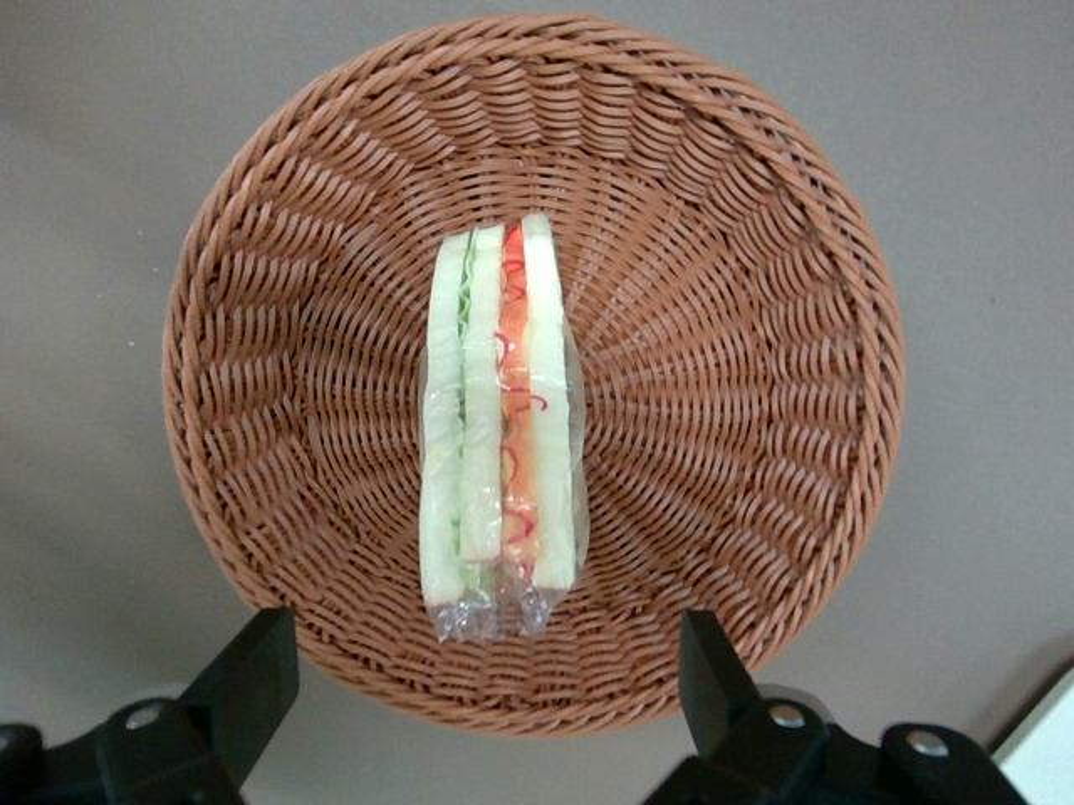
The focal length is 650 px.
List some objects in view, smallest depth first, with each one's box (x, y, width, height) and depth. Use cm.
- wrapped sandwich: [420, 215, 169, 426]; 19.5 cm
- brown wicker basket: [163, 15, 740, 720]; 28.4 cm

